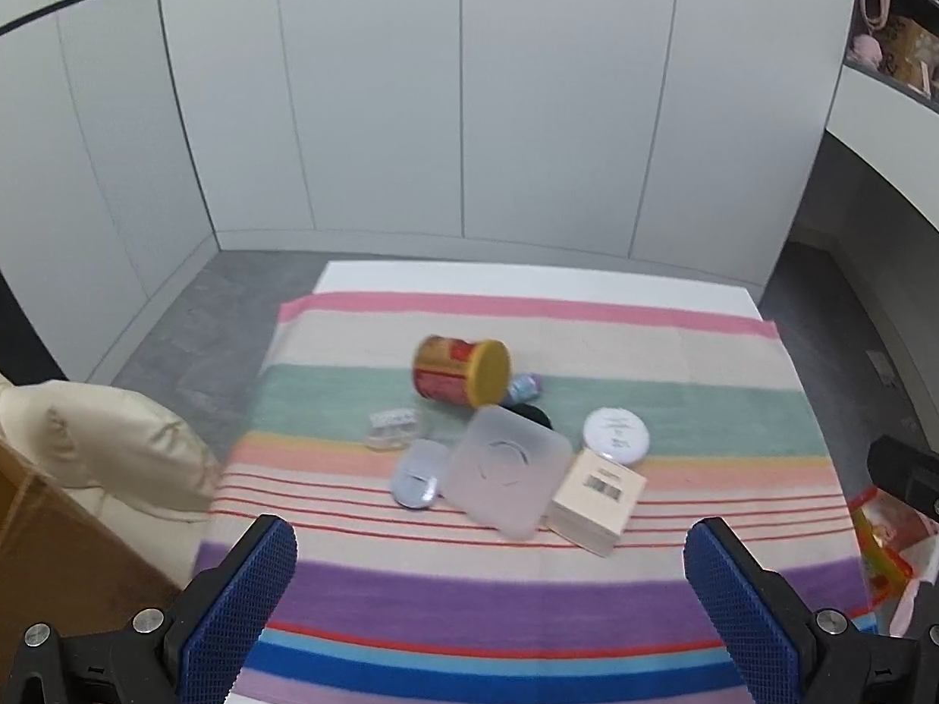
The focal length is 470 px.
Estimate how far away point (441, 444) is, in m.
0.378
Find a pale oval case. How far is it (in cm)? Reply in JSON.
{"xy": [419, 473], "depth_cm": 34.5}
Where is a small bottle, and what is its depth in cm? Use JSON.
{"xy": [524, 389], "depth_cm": 39.5}
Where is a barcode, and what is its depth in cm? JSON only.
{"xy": [603, 488], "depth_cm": 30.2}
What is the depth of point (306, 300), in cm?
50.0
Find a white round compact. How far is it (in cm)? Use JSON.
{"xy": [617, 436], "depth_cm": 36.5}
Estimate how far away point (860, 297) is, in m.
1.312
